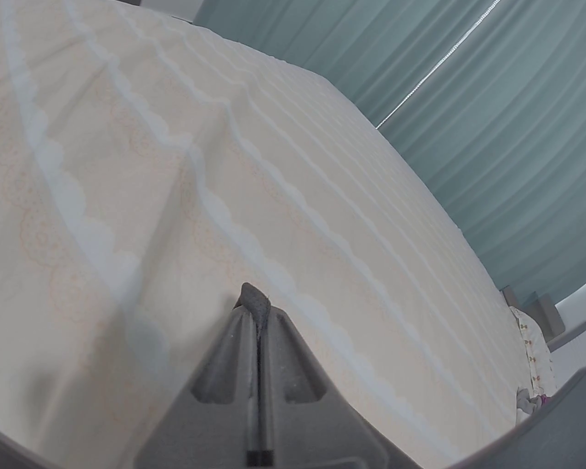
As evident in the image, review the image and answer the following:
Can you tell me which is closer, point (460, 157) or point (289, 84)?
point (289, 84)

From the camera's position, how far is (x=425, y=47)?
0.927 m

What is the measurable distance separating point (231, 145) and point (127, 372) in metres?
0.167

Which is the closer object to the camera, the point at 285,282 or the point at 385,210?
the point at 285,282

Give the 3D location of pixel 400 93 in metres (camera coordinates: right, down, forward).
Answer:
(0.610, -0.732, 1.100)

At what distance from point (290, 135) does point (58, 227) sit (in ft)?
0.826

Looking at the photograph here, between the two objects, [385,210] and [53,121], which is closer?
[53,121]

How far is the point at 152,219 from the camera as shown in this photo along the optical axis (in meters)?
0.105

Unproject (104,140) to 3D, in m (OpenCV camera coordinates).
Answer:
(-0.107, -0.050, 0.103)

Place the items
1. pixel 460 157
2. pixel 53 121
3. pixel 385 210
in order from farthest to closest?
1. pixel 460 157
2. pixel 385 210
3. pixel 53 121

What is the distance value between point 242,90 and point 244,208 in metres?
0.195

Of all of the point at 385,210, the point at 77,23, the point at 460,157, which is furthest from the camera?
the point at 460,157

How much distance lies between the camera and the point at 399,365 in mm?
179

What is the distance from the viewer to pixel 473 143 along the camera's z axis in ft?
3.434

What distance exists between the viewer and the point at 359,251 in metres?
0.227

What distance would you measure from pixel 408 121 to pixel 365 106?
0.842ft

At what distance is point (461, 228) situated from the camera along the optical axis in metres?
1.284

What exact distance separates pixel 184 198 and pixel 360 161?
36.3 cm

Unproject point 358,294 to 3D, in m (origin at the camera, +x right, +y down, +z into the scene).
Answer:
(0.052, 0.049, 0.190)

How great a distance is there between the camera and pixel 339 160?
0.338m

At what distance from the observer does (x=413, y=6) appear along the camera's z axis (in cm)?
83.9

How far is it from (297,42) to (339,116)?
1.118 meters

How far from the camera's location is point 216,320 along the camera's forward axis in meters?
0.105
